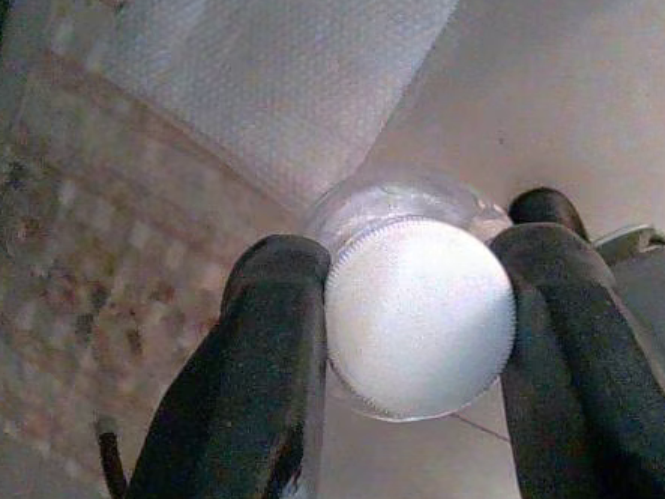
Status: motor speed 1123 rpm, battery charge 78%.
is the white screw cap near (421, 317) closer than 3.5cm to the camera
No
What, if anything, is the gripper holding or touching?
The gripper is holding a clear container with a round white lid between its fingers.
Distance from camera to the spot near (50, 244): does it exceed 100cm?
No
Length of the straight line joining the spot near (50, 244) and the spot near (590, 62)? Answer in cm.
Close to 65.2cm.
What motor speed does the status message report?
The reported motor speed is 1123 rpm.
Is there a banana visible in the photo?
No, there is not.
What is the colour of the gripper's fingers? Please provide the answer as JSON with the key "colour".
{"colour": "black"}
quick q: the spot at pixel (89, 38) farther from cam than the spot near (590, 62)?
Yes
